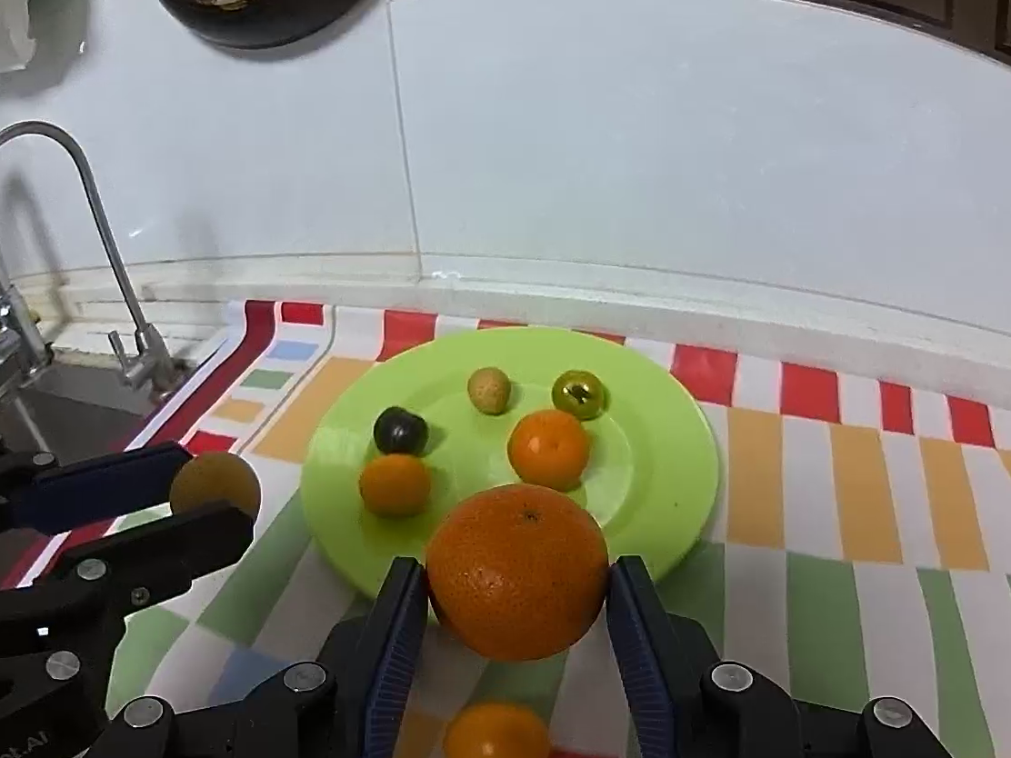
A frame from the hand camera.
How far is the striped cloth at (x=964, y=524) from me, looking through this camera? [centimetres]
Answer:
~25 cm
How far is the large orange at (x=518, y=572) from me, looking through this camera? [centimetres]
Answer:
~11 cm
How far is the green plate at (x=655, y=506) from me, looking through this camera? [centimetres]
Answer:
~26 cm
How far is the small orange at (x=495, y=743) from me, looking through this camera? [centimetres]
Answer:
~17 cm
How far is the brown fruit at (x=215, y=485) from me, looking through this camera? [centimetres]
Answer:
~14 cm
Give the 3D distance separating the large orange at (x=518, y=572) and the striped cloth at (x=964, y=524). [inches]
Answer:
~12 in
